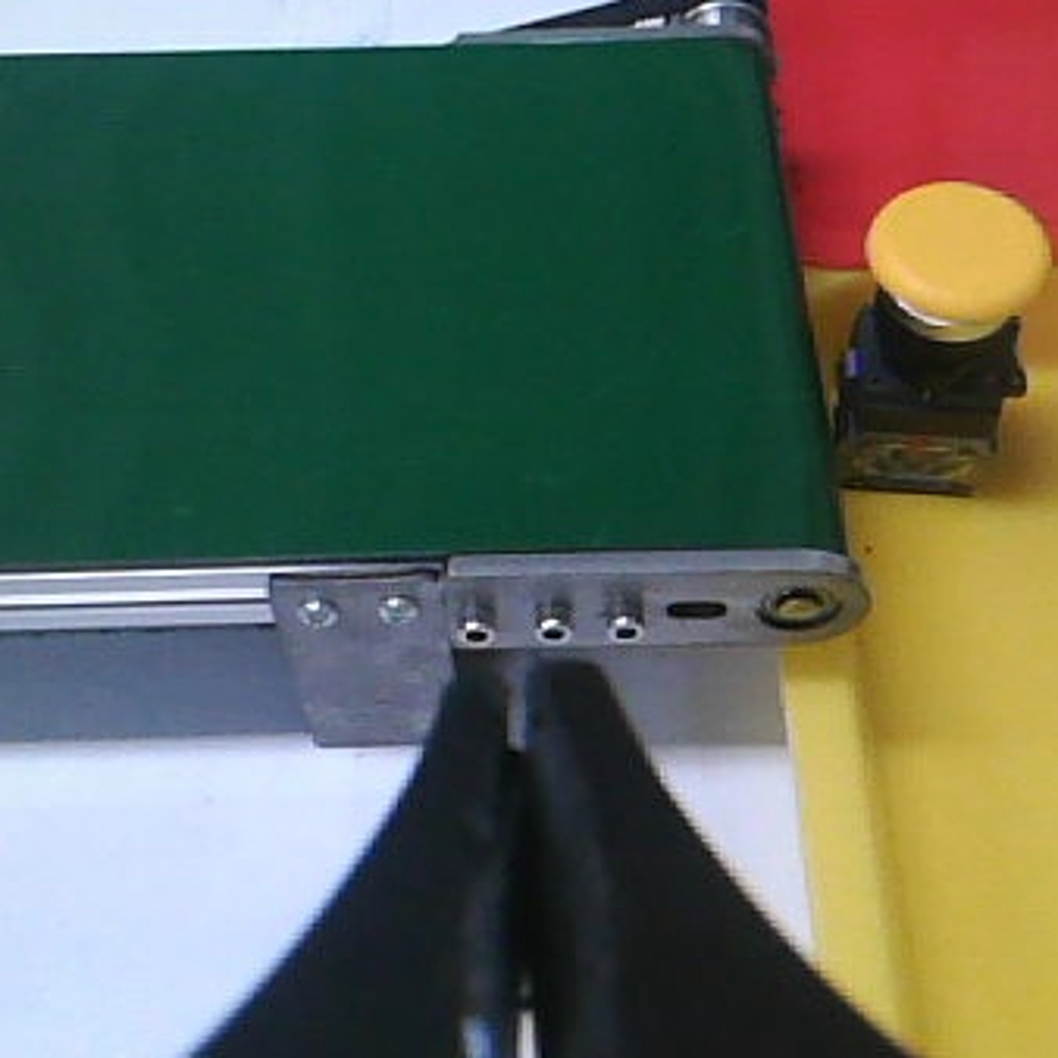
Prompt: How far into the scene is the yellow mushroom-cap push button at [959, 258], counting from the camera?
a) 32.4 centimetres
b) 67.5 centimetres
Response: a)

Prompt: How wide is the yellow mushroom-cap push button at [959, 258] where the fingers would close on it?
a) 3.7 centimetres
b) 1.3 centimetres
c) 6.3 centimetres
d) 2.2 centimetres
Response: a)

